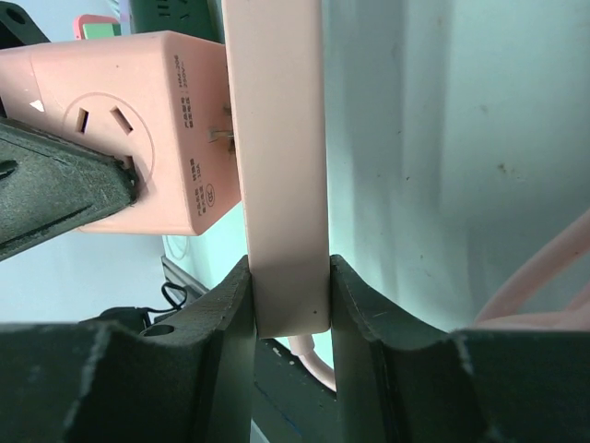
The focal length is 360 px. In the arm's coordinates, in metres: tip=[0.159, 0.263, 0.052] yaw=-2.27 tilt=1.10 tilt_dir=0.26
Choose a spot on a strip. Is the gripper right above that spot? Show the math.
Strip: at (277, 138)
Going straight down, the gripper lands at: (381, 229)
Gap right in the picture ≈ 0.021 m, ignoring height (the point only appears left of the landing spot because of the viewpoint)
Gap up in the picture ≈ 0.051 m
Picture right, in the arm's axes = (cos(yaw), sin(yaw)) = (cos(-2.27), sin(-2.27)) = (-0.644, -0.765)
Picture up, in the arm's axes = (-sin(yaw), cos(yaw)) = (0.765, -0.644)
Move = gap right · picture right + gap up · picture up = 0.021 · (-0.644, -0.765) + 0.051 · (0.765, -0.644) = (0.025, -0.049) m
Goal = tip + move = (0.159, 0.263) + (0.025, -0.049) = (0.184, 0.214) m
Length of the move = √(0.025² + (-0.049)²) = 0.055 m
Lined up (within 0.02 m)? 0.055 ≥ 0.02, so no
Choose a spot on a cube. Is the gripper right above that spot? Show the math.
Cube: at (130, 129)
Going straight down, the gripper lands at: (381, 229)
Gap right in the picture ≈ -0.004 m
Gap up in the picture ≈ 0.054 m
Picture right, in the arm's axes = (cos(yaw), sin(yaw)) = (cos(-2.27), sin(-2.27)) = (-0.644, -0.765)
Picture up, in the arm's axes = (-sin(yaw), cos(yaw)) = (0.765, -0.644)
Move = gap right · picture right + gap up · picture up = -0.004 · (-0.644, -0.765) + 0.054 · (0.765, -0.644) = (0.044, -0.032) m
Goal = tip + move = (0.159, 0.263) + (0.044, -0.032) = (0.203, 0.231) m
Length of the move = √(0.044² + (-0.032)²) = 0.054 m
Lined up (within 0.02 m)? 0.054 ≥ 0.02, so no
